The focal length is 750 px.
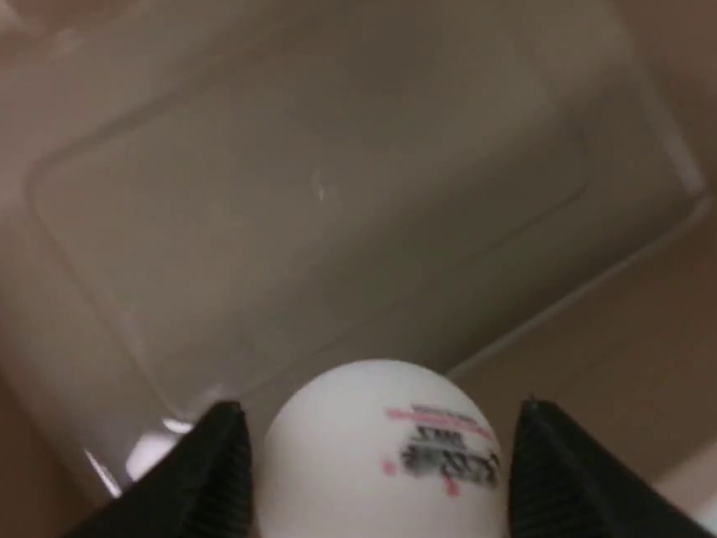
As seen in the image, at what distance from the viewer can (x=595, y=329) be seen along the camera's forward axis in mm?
259

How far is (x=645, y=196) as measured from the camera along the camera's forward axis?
27.5cm

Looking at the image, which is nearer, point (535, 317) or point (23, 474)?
point (23, 474)

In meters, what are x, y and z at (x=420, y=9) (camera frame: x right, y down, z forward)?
(0.022, -0.090, 0.261)

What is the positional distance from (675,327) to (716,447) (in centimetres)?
6.1

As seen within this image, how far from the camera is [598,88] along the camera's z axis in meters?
0.272

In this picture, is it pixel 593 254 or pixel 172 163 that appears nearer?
pixel 172 163

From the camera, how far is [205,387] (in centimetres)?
24.8

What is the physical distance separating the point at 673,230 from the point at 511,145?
7.0 cm

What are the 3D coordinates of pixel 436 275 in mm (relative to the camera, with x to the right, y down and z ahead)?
(27, 2, 261)

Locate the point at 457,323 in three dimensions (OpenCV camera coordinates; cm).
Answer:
(3.5, 1.9, 26.3)

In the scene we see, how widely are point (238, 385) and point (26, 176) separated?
0.310ft

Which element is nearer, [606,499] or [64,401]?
[606,499]

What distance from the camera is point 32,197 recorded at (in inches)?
9.39

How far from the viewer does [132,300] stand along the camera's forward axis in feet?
0.799

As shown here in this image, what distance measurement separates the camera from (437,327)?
26.2 centimetres

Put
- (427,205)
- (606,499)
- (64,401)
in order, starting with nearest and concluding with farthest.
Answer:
(606,499), (64,401), (427,205)

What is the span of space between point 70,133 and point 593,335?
7.27 inches

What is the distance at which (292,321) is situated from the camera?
0.252 metres

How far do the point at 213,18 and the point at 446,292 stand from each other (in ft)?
0.397

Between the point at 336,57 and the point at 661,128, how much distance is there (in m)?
0.123

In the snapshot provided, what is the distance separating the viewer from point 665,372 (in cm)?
21.9

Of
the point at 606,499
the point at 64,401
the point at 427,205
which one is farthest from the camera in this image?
the point at 427,205
